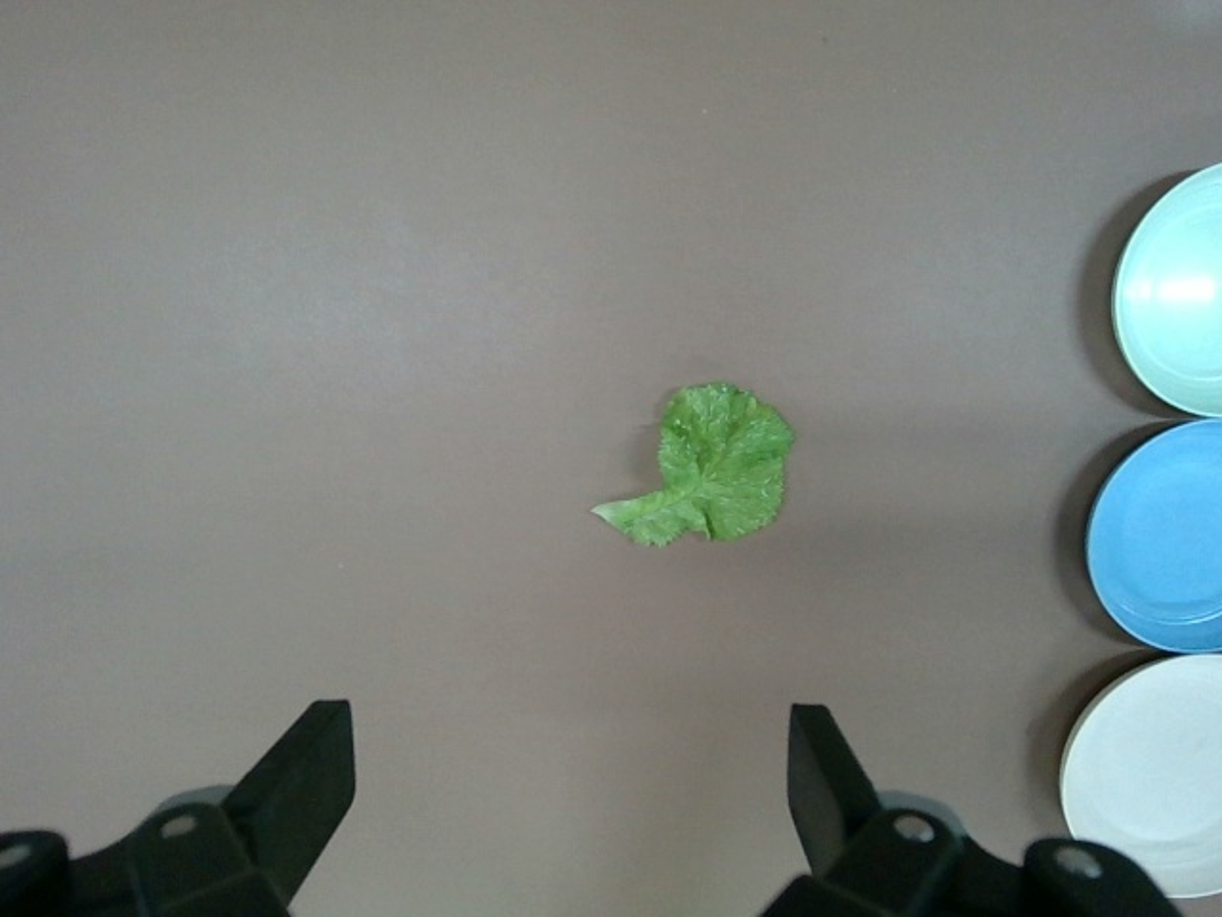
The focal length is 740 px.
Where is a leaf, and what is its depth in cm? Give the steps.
Position in the image: (722, 447)
Edge pixels: (661, 546), (761, 404)
Apparent size = sqrt((761 - 661)^2 + (546 - 404)^2) = 174 px
True size ≈ 14.1 cm
Distance = focal length * true size / apparent size = 740 * 14.1 / 174 = 60.0 cm
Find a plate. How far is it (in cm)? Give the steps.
Position in the image: (1169, 276)
Edge pixels: (1167, 193), (1167, 402)
Apparent size = 402 - 193 = 209 px
True size ≈ 16.0 cm
Distance = focal length * true size / apparent size = 740 * 16.0 / 209 = 56.7 cm
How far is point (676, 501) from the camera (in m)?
0.604
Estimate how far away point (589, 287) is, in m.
0.591
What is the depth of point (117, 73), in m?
0.562
